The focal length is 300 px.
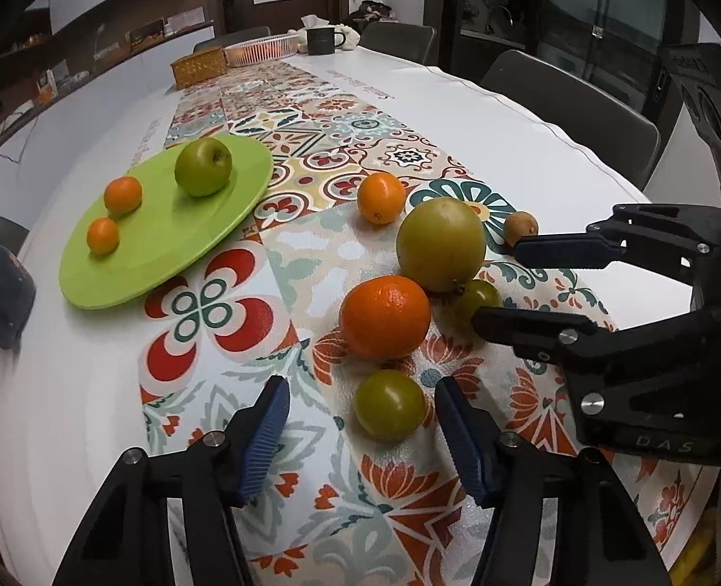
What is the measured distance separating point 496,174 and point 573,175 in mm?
127

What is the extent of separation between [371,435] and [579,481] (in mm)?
88

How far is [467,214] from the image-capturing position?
0.459ft

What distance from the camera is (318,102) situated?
14.27 inches

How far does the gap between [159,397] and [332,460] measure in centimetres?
9.8

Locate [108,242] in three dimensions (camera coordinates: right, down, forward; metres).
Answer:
(-0.202, -0.043, 0.175)

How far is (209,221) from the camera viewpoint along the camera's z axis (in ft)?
0.62

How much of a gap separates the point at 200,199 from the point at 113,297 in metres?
0.11

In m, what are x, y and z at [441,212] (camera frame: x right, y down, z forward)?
(0.039, -0.039, 0.137)

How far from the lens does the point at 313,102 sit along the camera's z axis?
36.4 centimetres

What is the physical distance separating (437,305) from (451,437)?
8.0 cm

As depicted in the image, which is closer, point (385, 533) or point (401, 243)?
point (385, 533)

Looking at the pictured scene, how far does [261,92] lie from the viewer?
1.399 ft

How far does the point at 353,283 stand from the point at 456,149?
0.20m

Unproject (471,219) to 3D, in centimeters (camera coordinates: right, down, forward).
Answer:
(5.6, -3.7, 14.0)

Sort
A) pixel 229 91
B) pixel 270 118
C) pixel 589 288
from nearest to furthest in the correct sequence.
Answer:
pixel 589 288, pixel 270 118, pixel 229 91

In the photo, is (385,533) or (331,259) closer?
(385,533)

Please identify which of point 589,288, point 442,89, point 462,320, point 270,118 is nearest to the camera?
point 462,320

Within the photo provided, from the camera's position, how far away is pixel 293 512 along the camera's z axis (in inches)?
3.88

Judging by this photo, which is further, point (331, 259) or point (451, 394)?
point (331, 259)

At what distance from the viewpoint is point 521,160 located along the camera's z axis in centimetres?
27.2

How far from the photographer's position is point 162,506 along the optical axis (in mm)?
54

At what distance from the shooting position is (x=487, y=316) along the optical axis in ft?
0.38
